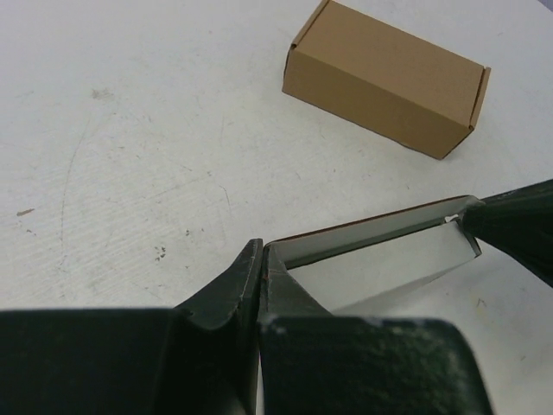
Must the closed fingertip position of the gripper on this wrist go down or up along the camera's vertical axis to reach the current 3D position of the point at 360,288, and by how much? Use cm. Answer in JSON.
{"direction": "down", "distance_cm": 2.1}

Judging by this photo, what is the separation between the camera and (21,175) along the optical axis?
0.897 ft

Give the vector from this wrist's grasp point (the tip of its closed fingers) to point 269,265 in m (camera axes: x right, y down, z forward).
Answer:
(0.003, 0.001, -0.037)

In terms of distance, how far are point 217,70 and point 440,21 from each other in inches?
12.23

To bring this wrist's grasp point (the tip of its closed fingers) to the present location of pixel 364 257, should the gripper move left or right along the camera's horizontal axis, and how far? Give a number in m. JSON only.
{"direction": "right", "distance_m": 0.051}

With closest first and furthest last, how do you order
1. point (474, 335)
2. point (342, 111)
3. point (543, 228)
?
point (543, 228), point (474, 335), point (342, 111)

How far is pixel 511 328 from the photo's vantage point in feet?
0.895

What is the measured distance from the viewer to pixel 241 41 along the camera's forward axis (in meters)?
0.376

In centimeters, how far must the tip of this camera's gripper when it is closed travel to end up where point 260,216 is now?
13.8

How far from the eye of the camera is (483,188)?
0.331 m

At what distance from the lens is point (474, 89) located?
318 mm

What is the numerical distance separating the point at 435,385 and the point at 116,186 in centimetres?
29.3

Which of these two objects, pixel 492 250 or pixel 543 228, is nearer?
pixel 543 228

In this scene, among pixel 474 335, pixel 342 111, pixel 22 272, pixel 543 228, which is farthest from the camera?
pixel 342 111

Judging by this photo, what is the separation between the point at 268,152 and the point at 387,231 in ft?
0.530

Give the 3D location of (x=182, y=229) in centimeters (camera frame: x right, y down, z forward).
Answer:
(-7.4, 1.5, 27.2)

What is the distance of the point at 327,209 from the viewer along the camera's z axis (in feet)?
0.977

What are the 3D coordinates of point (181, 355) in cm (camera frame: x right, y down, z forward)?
(-1.1, 1.7, 3.9)

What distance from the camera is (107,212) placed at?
0.270m

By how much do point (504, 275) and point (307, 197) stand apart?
0.605 ft

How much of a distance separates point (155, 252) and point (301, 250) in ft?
0.470

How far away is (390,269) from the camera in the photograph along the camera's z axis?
178 mm

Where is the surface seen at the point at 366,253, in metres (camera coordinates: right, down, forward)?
(0.048, 0.022, 0.177)

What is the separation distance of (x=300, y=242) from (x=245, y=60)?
0.896 ft

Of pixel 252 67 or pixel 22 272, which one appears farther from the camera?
pixel 252 67

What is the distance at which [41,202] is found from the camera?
0.873 ft

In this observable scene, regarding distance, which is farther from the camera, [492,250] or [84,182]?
[492,250]
